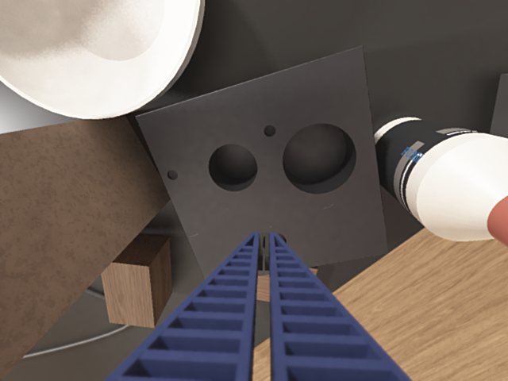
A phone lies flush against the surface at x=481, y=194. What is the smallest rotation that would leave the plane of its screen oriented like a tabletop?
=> 54 degrees.
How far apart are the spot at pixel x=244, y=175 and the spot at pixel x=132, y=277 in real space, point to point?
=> 16 cm.
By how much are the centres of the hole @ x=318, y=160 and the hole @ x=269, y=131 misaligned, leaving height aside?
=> 4 cm.
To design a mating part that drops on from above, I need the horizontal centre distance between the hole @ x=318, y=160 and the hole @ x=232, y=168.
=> 6 cm.
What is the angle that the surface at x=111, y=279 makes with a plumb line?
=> 90 degrees.
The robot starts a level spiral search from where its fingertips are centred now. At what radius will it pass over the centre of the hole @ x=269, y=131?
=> 5 cm.
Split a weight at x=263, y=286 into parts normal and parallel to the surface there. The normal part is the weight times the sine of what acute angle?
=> 90 degrees.
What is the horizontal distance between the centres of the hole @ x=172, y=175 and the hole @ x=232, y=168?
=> 5 cm.
